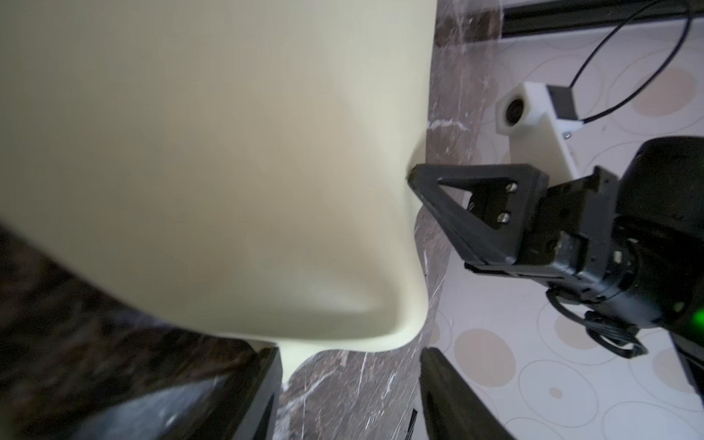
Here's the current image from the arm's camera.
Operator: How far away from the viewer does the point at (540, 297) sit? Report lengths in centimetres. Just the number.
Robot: 42.0
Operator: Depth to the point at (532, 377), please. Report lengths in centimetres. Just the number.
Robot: 43.4
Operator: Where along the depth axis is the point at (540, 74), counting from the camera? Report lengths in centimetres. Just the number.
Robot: 39.7
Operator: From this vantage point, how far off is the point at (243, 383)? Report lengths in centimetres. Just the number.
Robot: 7.5
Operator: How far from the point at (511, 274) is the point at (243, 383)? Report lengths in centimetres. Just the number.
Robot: 17.7
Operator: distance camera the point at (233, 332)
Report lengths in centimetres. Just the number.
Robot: 7.8
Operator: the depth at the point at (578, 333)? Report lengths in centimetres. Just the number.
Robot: 39.6
